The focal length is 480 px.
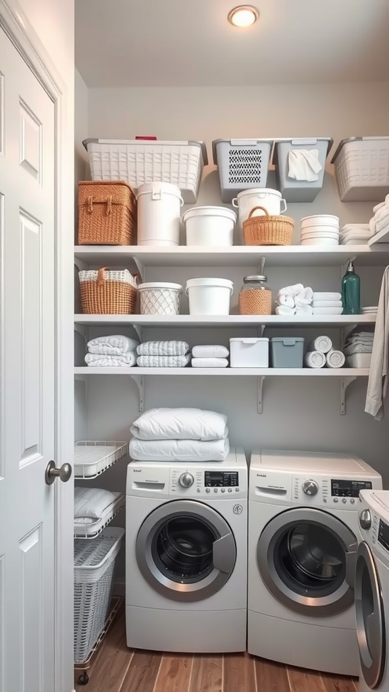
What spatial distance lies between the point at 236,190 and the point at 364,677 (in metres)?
2.12

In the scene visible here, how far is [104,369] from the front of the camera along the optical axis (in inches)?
91.0

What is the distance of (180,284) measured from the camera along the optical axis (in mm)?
2584

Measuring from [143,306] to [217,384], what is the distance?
24.8 inches

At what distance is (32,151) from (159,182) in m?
1.06

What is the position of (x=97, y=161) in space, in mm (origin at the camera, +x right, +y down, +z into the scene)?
(-485, -921, 2414)

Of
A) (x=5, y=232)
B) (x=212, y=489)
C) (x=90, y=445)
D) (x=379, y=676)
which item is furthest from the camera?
(x=90, y=445)

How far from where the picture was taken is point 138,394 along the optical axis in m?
2.71

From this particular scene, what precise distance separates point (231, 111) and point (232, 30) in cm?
51

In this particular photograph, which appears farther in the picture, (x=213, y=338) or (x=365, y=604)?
(x=213, y=338)

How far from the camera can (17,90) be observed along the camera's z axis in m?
1.27

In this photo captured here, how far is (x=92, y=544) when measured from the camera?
2.33m

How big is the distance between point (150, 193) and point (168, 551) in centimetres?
170

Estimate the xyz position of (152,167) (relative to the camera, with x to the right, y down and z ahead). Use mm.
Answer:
(-212, -896, 2420)

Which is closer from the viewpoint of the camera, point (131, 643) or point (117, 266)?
point (131, 643)

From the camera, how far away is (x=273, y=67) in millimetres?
2496

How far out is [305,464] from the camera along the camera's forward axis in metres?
2.26

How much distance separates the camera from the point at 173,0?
2.01 metres

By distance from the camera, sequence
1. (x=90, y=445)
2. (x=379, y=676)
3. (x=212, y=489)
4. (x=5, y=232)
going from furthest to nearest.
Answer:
(x=90, y=445) > (x=212, y=489) > (x=379, y=676) > (x=5, y=232)

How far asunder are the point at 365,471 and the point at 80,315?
1.50 m

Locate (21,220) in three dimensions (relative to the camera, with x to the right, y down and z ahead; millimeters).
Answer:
(-469, -339, 1306)

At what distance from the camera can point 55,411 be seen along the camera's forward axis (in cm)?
156

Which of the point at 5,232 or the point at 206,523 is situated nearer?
the point at 5,232
